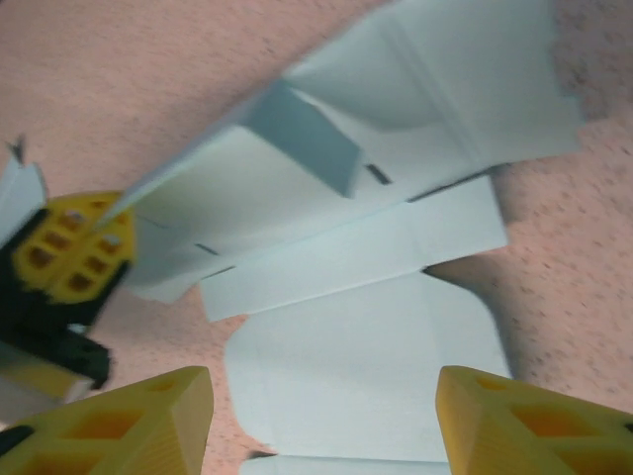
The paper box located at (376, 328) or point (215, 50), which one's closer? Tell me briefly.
The paper box located at (376, 328) is in front.

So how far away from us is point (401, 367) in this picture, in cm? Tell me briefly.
It's about 22.8 cm away.

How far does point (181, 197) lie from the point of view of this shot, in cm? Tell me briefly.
About 18.8 cm from the camera.

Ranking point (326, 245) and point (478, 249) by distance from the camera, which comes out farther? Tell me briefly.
Point (326, 245) is deeper.

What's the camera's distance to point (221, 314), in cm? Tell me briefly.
Maybe 30.9 cm.

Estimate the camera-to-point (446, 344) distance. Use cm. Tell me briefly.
21.4 cm.

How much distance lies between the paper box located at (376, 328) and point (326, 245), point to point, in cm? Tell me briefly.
About 6.1 cm apart.

